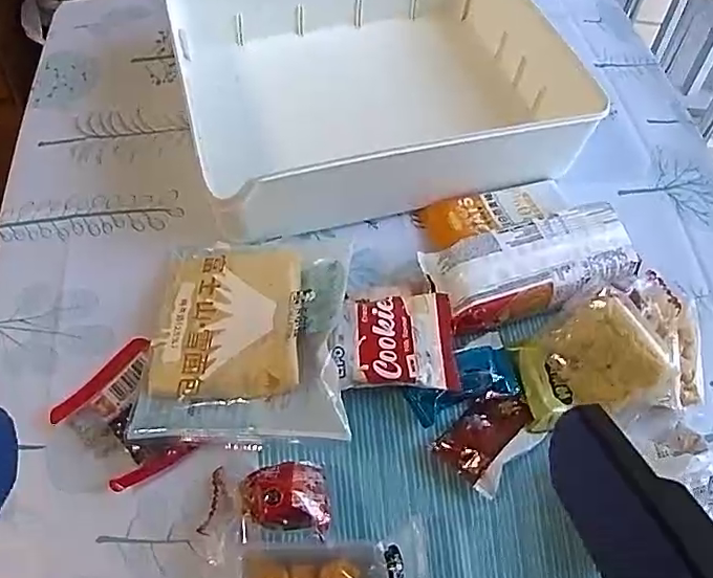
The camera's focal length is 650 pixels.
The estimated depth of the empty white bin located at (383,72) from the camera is 22.9 inches.
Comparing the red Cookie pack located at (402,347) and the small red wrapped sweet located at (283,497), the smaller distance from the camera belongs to the small red wrapped sweet.
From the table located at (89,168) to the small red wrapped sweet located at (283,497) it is 12.7 inches.
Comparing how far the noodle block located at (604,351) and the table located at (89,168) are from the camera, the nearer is the noodle block.
